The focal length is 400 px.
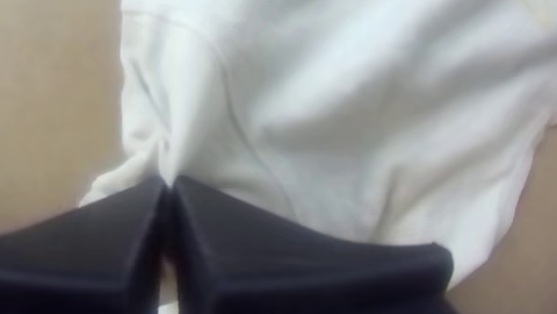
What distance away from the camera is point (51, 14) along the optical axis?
0.497 feet

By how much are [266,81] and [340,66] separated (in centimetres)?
2.7

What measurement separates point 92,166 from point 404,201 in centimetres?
14.1

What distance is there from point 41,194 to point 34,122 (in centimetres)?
3.7

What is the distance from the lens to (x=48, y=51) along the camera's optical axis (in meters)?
0.155

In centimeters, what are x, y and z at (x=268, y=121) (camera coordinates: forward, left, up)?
(13.4, 0.3, 1.2)

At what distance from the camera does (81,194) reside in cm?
17.4

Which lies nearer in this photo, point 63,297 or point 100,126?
point 63,297

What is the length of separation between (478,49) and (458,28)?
1.3 cm

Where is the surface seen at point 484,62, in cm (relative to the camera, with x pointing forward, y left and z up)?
(15.0, -9.0, 3.4)

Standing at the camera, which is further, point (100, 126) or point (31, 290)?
point (100, 126)

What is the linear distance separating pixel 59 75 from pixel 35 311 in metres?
0.154

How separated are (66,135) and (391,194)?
147 mm

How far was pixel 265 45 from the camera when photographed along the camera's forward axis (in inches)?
5.12

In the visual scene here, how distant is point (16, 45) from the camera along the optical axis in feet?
0.498

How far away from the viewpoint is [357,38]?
13.6cm

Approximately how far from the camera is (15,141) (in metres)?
0.163

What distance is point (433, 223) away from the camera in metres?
0.172

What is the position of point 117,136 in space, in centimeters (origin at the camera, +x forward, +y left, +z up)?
(17.1, 7.2, 0.8)

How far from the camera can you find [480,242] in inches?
6.96
